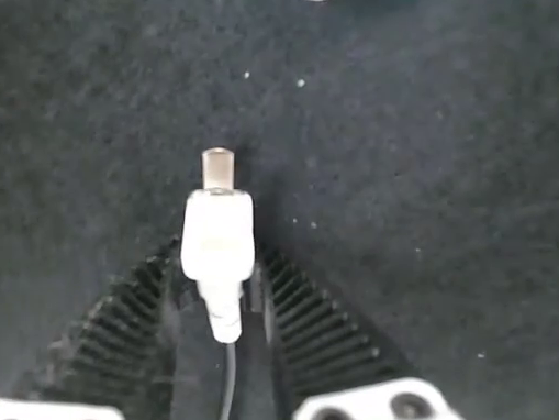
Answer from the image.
What is the distance between the camera and the spot at pixel 311,400?
A) 3 inches
B) 5 inches
A) 3 inches
What's the z-distance of the spot at pixel 126,40 from the camera?
A) 2 inches
B) 4 inches
B) 4 inches
Can you tell how far the spot at pixel 54,58 is from the camera?
A) 6 inches
B) 1 inch
C) 4 inches
D) 2 inches
C) 4 inches
What's the camera's distance to the spot at pixel 505,103?
A) 2 inches
B) 4 inches
B) 4 inches
Distance of the spot at pixel 103,59 from the lens?
A) 6 inches
B) 4 inches
B) 4 inches
How far from the camera would you say the spot at pixel 364,57 is?
A) 2 inches
B) 4 inches
B) 4 inches
